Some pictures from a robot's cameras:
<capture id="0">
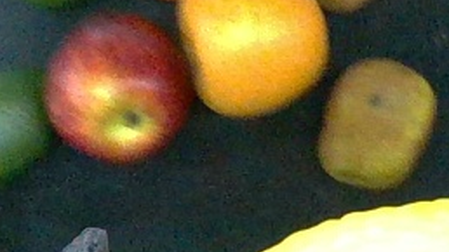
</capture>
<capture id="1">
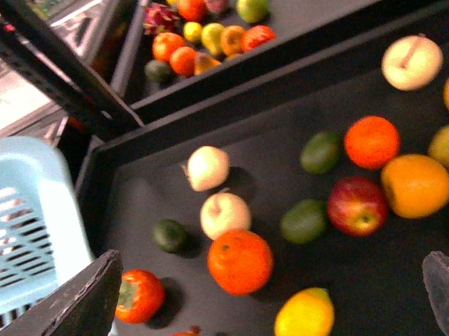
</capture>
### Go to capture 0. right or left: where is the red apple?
Left

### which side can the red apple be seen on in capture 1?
Right

